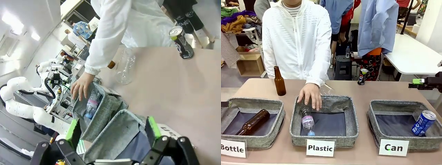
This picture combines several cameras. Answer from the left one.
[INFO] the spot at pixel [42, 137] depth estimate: 140.7 inches
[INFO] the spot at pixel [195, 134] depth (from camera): 8.7 inches
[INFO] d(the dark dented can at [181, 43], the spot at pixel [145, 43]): 14.5 inches
